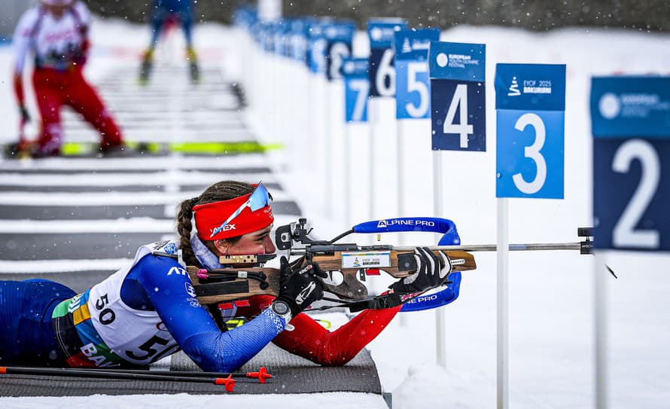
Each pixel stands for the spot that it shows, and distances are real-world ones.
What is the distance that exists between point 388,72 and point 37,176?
346 inches

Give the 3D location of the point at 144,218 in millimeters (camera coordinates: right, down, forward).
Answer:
(-1780, 126, 17359)

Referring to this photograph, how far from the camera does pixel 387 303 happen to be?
25.6ft

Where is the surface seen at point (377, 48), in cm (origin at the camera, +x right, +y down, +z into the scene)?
(32, -117, 1403)

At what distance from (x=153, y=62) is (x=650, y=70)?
22867mm

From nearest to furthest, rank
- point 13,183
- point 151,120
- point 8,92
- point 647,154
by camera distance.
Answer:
point 647,154 → point 13,183 → point 151,120 → point 8,92

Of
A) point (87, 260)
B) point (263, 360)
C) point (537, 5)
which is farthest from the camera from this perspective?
point (537, 5)

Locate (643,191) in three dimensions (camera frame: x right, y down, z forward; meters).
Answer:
(0.94, -0.04, 5.68)

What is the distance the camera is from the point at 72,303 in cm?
794

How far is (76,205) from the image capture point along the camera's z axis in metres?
18.7

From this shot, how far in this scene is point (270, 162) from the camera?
79.7 feet

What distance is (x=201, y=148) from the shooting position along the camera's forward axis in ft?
85.2

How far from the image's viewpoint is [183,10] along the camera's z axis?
44281 millimetres

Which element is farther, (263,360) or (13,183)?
(13,183)

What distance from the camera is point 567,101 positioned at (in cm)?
3064

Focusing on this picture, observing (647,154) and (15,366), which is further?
(15,366)

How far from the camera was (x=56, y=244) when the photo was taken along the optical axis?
50.5 feet

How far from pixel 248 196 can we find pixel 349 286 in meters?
0.56

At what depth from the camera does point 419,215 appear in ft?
56.5

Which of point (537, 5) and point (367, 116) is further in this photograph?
point (537, 5)

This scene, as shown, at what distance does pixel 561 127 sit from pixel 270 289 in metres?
1.37

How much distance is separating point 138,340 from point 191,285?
1.56 feet

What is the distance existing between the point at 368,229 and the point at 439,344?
1416 mm
